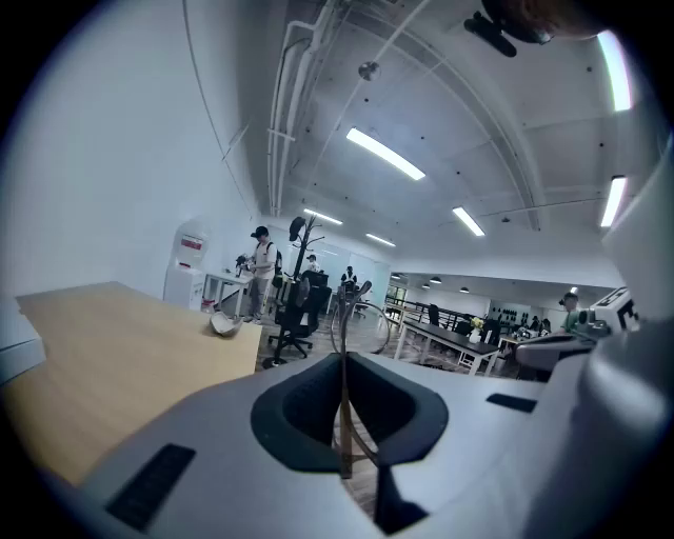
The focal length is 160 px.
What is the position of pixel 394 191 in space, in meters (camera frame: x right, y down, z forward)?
(1.419, -2.093, 3.742)

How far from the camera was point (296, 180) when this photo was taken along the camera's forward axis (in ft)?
14.427

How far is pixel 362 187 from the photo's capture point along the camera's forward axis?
406.4cm

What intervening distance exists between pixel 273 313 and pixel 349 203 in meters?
4.147

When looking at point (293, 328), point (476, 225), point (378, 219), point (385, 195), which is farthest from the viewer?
point (378, 219)

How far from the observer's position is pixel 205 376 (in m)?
0.327

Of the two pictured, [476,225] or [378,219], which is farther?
[378,219]

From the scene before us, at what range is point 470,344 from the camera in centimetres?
138.3

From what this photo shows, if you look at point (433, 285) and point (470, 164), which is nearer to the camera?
point (470, 164)

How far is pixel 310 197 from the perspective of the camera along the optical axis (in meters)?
5.103

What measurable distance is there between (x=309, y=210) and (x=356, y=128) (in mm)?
3282

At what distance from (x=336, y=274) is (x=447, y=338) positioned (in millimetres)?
4037

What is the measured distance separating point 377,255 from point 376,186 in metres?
2.285

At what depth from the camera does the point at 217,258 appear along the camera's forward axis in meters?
2.244

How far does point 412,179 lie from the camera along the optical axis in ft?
10.166

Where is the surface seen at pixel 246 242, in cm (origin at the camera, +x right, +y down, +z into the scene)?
(-261.0, -81.7, 407.1)

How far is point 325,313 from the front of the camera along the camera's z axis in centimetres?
487.7

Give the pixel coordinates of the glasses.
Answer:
(342, 411)
